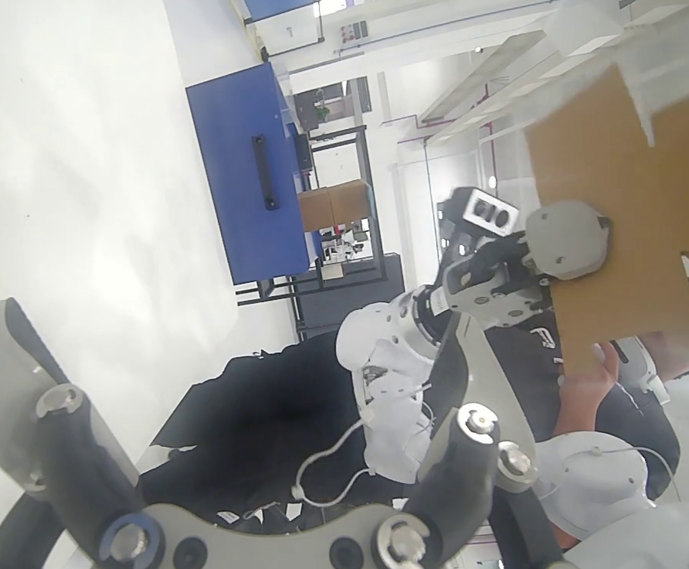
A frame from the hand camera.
Question: what depth is the carton near <666, 200> at
Report lengths in centimetres. Return JSON.
Answer: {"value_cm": 24.6}

